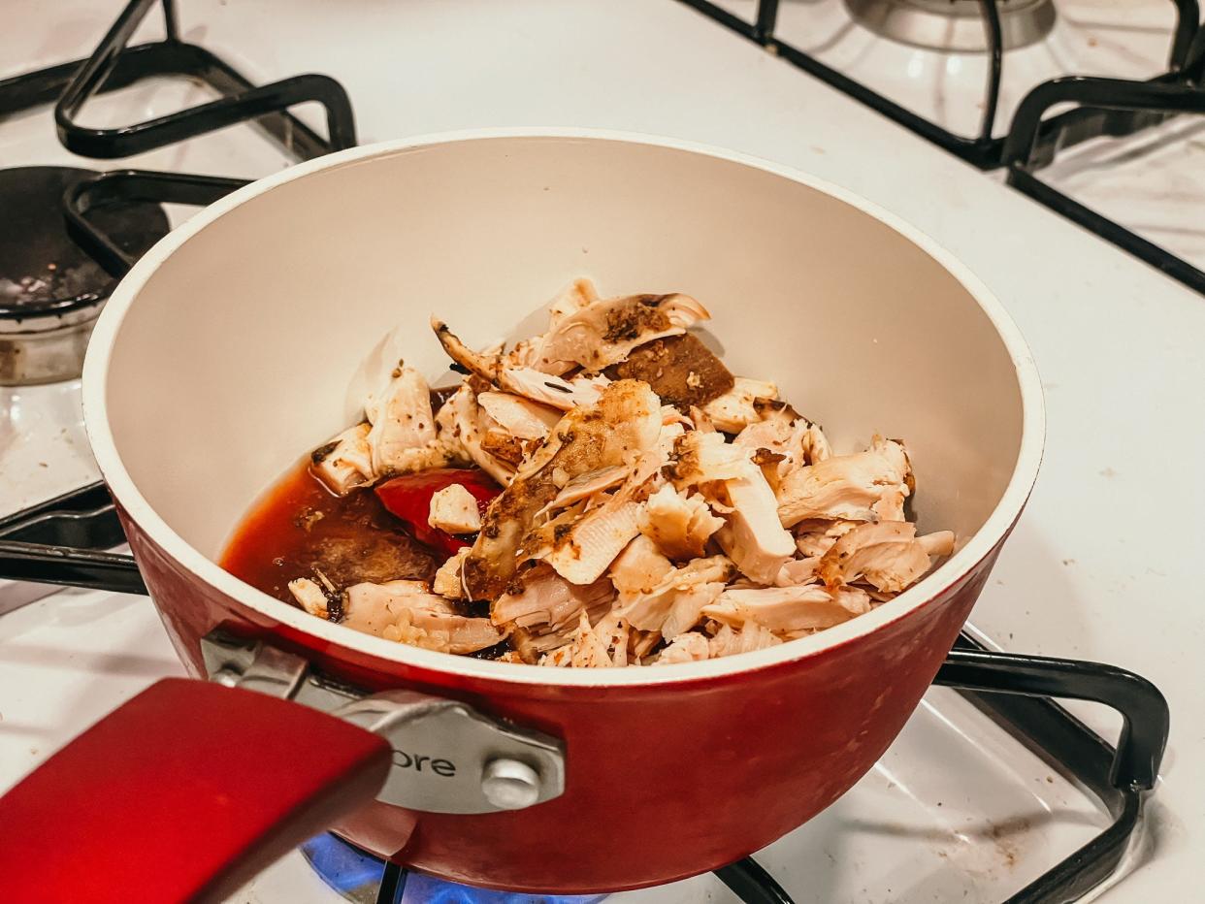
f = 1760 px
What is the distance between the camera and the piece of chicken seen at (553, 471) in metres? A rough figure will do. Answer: 0.36
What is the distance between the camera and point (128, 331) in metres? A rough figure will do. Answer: 0.34
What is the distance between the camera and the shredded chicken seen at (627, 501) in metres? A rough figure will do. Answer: 0.34
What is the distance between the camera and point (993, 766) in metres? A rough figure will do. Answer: 0.38
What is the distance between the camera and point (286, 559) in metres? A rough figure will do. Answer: 0.38
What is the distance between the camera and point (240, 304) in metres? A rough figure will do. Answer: 0.38
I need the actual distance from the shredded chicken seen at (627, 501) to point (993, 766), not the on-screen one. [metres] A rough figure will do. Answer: 0.11
